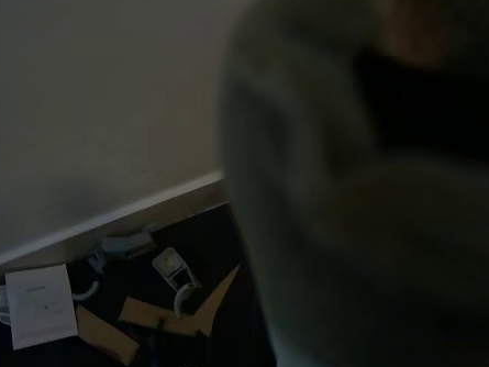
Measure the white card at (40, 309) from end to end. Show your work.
True size ≈ 11.6 cm
Edges: (34, 269), (46, 341)
Size in the image = √((46 - 34)² + (341 - 269)²) = 73 px
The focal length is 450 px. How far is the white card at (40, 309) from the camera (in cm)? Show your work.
Distance from the camera = focal length · true size / size in the image = 450 · 11.6 / 73 = 71.5 cm
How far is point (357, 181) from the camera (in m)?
0.085
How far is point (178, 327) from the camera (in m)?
0.692
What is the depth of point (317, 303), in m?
0.082
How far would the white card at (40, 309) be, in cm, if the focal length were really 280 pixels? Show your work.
Distance from the camera = focal length · true size / size in the image = 280 · 11.6 / 73 = 44.5 cm
